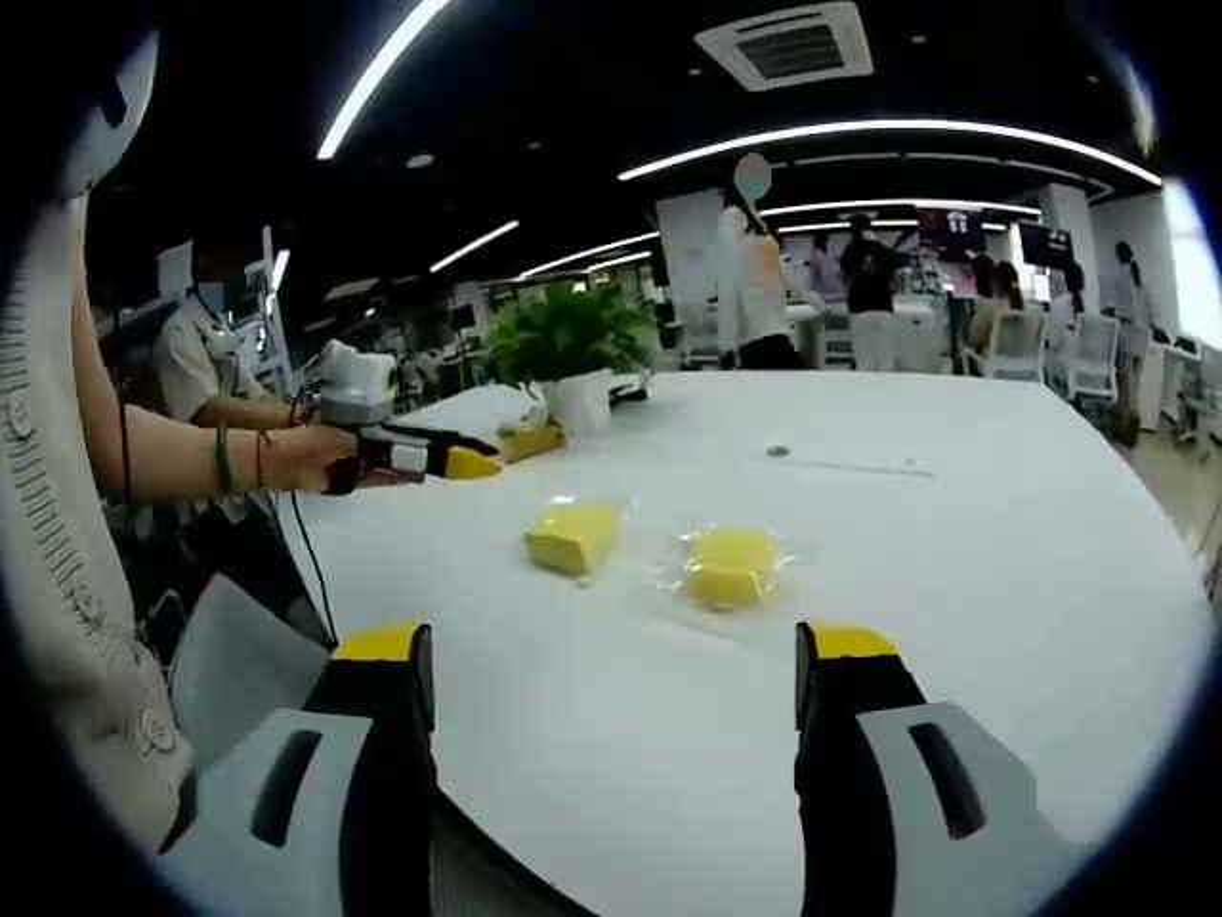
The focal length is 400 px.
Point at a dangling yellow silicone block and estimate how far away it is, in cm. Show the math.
Position in the image: (569, 539)
Opposite edges: (526, 540), (615, 540)
Apparent span = 615 − 526 = 89 px
Real span ≈ 10.0 cm
Distance from the camera = focal length × real span / apparent span = 400 × 10.0 / 89 = 44.9 cm
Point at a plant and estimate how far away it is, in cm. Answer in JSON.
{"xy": [562, 335], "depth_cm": 77.9}
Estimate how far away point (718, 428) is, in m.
0.748
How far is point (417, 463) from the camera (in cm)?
33.1
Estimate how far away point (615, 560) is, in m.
0.431
